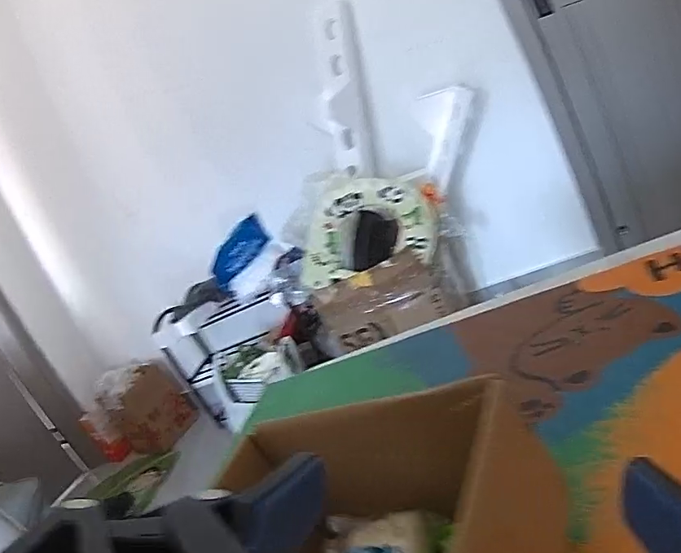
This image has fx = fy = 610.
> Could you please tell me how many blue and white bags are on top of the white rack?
There is one blue and white bag on top of the rack.
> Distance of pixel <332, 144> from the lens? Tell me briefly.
Depth: 1.93 m.
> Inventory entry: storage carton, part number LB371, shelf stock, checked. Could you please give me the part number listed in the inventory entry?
Part number LB371.
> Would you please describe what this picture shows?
It is a tilted, slightly blurry view of a room with an open cardboard box beside a colourfully painted surface, and a cluttered white rack, more boxes and a round panda-patterned item against a white wall.
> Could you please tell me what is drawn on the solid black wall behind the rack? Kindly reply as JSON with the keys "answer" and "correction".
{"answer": null, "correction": "The wall behind the rack is white, not black, and no drawing is visible on it."}
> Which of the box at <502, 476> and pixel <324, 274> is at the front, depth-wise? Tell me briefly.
The box at <502, 476>.
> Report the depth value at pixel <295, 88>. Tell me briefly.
About 1.90 m from the camera.
